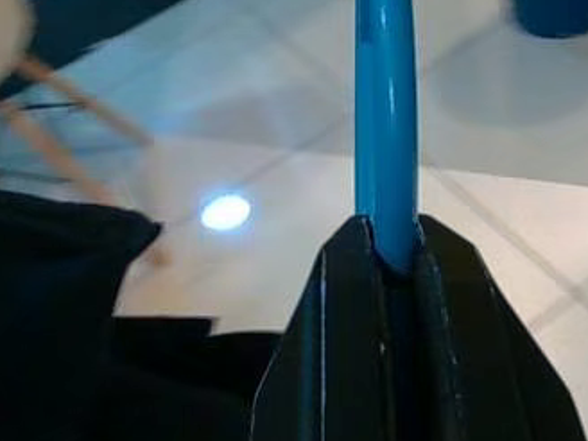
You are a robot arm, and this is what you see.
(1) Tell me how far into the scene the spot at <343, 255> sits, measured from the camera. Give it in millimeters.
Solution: around 89mm
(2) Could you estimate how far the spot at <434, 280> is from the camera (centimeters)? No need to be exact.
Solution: around 8cm
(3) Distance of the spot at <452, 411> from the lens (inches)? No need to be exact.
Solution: around 3in
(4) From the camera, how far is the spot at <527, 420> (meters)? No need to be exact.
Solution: around 0.07m
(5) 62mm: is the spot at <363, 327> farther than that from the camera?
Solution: yes
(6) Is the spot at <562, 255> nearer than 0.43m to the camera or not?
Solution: no
